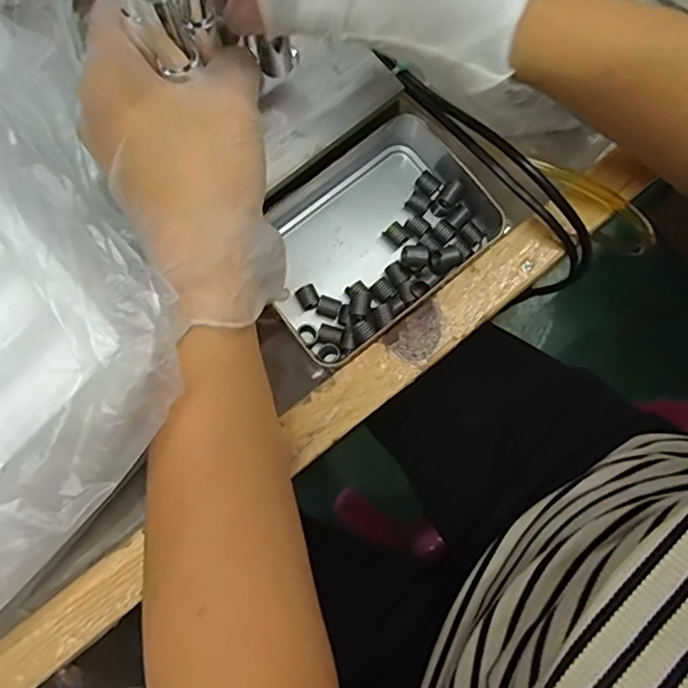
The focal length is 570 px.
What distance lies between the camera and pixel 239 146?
225 millimetres

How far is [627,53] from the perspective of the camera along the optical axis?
0.243m

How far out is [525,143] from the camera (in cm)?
34.7

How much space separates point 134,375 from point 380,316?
15.1 centimetres

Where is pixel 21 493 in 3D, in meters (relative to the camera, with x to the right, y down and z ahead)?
(-0.106, 0.049, 0.189)

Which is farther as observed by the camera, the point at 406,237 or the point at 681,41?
the point at 406,237

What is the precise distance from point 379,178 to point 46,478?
0.242 m

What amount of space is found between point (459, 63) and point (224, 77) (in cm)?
9.9

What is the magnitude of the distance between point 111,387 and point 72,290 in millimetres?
35

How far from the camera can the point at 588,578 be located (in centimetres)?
31.1

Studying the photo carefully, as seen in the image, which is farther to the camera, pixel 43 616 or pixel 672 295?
pixel 672 295

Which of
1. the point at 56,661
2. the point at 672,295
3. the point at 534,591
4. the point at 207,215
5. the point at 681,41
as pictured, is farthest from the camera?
the point at 672,295

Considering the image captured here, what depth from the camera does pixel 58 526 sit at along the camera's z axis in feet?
0.627

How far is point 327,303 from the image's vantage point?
322 mm

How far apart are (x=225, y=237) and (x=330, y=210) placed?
133 millimetres

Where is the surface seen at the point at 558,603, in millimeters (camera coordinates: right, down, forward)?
(117, 141, 312)

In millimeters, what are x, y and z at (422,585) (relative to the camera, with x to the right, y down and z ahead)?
(57, 175, 417)

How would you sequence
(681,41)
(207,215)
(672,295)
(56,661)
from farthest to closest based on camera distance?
(672,295) → (56,661) → (681,41) → (207,215)

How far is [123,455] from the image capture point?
7.81 inches

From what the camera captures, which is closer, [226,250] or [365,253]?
[226,250]

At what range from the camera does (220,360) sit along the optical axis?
226mm

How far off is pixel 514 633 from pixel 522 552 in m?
0.050

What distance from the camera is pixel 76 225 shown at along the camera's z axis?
0.200 metres
